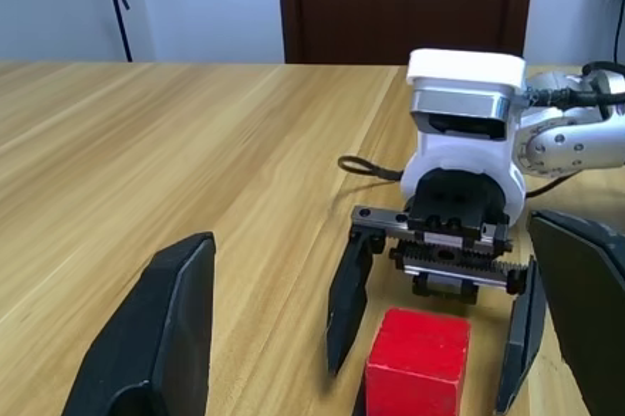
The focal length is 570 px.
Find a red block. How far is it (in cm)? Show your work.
Location: (415, 364)
Opposite edges: (366, 368), (462, 382)
Span in pixels = sqrt((462 - 366)^2 + (382 - 368)^2) = 97 px
Real span ≈ 4.0 cm
Distance = focal length * real span / span in pixels = 570 * 4.0 / 97 = 23.5 cm
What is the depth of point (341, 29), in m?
2.096
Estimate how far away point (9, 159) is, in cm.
53.1
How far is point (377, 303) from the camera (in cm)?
33.8
